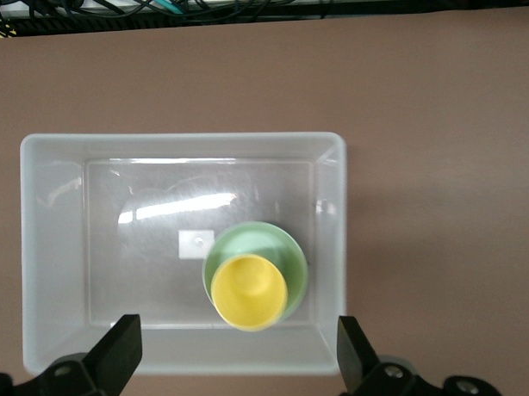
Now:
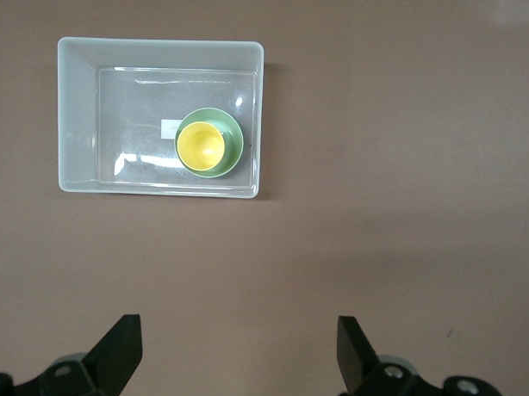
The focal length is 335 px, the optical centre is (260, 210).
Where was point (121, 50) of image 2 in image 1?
[119, 145]
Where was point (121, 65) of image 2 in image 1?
[118, 157]
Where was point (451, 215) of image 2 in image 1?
out of view
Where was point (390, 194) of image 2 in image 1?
[515, 323]
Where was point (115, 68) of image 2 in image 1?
[111, 160]
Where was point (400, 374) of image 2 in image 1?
on the gripper
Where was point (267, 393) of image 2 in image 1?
out of view
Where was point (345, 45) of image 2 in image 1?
[438, 115]
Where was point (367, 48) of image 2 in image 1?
[469, 119]
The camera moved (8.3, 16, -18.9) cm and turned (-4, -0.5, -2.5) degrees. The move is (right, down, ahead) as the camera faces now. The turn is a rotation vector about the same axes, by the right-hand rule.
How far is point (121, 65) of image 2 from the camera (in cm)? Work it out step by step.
Same point in image 1: (118, 157)
Lens distortion: small
Corrected for the turn = (118, 157) rotated by (4, 0.5, 2.5) degrees = (122, 127)
Parallax in y = 127 - 65 = 62 px
Pixels from centre = 127 - 210 = -83 px
Depth = (focal length * move down - pixels from centre * move ahead) / parallax = (335 * 16 - (-83) * (-18.9)) / 62 = (5360 - 1568.7) / 62 = 3791.3 / 62 = 61.2 cm
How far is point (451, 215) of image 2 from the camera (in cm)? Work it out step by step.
Same point in image 1: out of view, so can't triangulate
Estimated depth: about 62.3 cm
